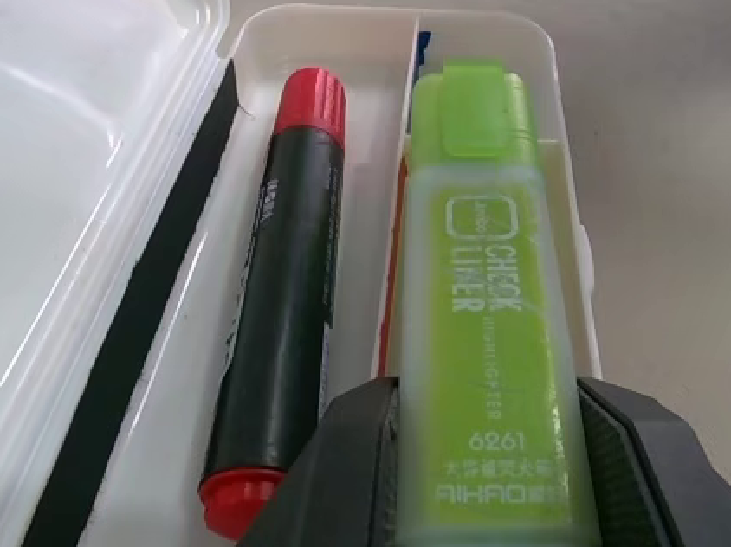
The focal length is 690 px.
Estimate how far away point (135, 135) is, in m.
0.141
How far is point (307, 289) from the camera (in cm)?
12.7
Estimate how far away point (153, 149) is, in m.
0.142
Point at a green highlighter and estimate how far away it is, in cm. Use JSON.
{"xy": [499, 539], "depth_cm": 7.7}
